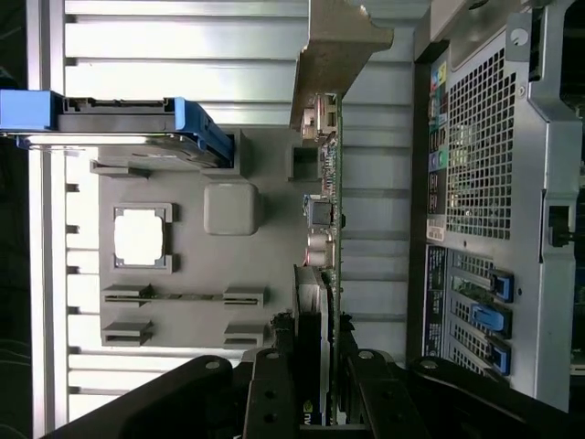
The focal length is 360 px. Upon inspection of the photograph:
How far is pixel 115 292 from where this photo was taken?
317 mm

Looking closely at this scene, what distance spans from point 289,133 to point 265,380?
0.886 feet

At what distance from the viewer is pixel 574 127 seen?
0.17 m

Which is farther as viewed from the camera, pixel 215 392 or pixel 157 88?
pixel 157 88

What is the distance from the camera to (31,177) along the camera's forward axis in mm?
344

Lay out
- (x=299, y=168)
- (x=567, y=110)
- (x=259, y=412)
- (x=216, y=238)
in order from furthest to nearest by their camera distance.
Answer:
(x=216, y=238)
(x=299, y=168)
(x=567, y=110)
(x=259, y=412)

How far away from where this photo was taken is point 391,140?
0.33m

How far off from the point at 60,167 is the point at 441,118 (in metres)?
0.35

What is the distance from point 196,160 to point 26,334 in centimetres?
134.7

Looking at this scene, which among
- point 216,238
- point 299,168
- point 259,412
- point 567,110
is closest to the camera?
point 259,412

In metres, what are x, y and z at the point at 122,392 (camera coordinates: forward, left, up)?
(0.353, 0.168, -0.167)

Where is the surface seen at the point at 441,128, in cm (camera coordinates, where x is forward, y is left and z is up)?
(29.4, -12.3, 7.9)

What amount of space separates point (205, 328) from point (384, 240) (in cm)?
18.9

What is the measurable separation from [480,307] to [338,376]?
13.5 cm

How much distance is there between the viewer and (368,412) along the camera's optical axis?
0.08 metres

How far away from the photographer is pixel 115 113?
186mm

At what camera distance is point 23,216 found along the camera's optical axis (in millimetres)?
1189

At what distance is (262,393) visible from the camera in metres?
0.09

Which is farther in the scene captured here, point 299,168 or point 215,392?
point 299,168

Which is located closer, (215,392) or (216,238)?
(215,392)

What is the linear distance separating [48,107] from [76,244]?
0.666ft

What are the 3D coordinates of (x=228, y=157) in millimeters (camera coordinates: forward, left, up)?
(287, 51, 53)

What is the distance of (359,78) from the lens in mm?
332
